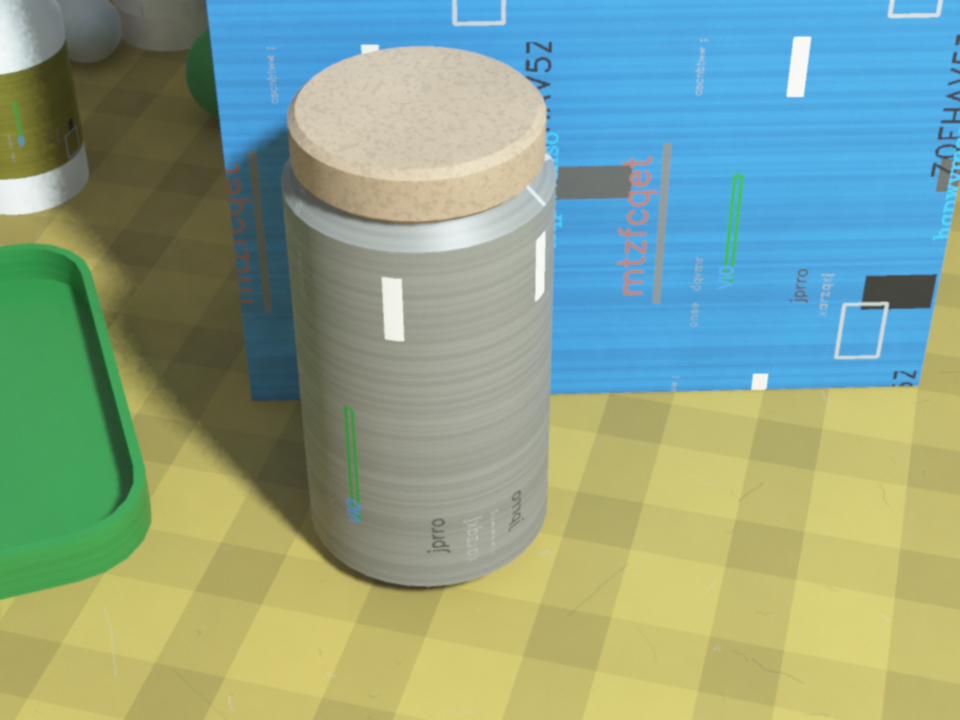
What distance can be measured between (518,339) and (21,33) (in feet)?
0.83

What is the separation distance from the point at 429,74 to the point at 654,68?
76mm

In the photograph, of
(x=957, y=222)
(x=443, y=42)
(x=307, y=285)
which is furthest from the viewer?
(x=957, y=222)

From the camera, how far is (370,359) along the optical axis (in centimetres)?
42.6

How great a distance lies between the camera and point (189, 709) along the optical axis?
44.7cm

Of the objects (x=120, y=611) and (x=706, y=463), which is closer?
(x=120, y=611)

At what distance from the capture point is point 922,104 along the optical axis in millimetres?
484

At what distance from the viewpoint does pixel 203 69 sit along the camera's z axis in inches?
25.81

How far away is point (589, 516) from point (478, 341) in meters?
0.10

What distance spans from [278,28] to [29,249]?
16.5cm

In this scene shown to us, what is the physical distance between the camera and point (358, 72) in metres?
0.43

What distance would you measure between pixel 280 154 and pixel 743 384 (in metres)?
0.17

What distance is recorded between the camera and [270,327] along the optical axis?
526 mm

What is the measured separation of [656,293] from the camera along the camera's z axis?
523 mm

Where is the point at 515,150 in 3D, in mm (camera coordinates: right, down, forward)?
(8, -49, 403)

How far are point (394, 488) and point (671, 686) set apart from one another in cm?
9.0

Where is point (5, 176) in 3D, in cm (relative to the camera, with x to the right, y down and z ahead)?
(-17.1, -6.6, 62.0)

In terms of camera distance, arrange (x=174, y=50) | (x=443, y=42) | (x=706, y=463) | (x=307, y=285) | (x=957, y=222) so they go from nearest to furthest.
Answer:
(x=307, y=285)
(x=443, y=42)
(x=706, y=463)
(x=957, y=222)
(x=174, y=50)

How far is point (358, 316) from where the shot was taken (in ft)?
1.38

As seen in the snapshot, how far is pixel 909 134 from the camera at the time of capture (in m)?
0.49

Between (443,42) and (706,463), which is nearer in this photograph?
(443,42)

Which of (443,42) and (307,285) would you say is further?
(443,42)

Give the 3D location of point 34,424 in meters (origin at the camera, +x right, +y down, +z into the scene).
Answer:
(-0.138, 0.020, 0.532)
